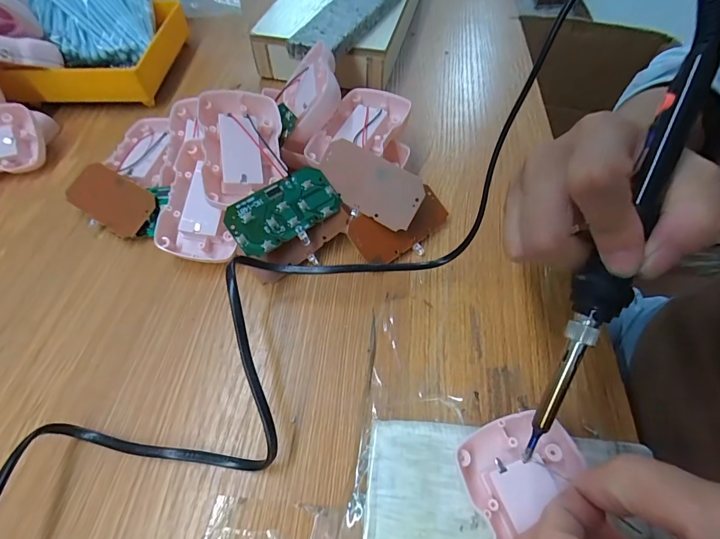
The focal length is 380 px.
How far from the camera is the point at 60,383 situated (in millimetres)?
217

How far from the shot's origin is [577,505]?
0.14m

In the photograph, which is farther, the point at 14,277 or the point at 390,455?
the point at 14,277

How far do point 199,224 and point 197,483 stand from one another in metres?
0.15

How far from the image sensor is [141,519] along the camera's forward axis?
0.18m

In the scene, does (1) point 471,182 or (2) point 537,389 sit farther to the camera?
(1) point 471,182

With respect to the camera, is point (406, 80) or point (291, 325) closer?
point (291, 325)

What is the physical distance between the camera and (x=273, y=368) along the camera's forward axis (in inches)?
8.73

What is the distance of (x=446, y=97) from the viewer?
37.0 cm

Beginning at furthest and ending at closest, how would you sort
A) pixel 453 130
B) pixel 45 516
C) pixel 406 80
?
pixel 406 80 > pixel 453 130 > pixel 45 516

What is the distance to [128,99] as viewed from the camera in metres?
0.36

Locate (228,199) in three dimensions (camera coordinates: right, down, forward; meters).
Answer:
(-0.089, -0.047, 0.256)

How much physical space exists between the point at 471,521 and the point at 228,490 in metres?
0.12

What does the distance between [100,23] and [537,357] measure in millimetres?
479

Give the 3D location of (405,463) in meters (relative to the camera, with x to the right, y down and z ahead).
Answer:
(0.022, 0.096, 0.186)

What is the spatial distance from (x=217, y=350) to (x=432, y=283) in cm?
14.2

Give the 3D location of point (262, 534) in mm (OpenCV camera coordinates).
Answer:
(-45, 123, 176)

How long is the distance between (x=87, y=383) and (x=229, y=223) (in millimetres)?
121

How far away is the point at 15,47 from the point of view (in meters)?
0.32

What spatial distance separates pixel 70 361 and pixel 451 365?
0.23 metres

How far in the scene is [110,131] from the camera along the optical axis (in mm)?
357

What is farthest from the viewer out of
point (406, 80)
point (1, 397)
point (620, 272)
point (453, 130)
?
point (406, 80)

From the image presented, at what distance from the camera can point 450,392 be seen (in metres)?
0.21
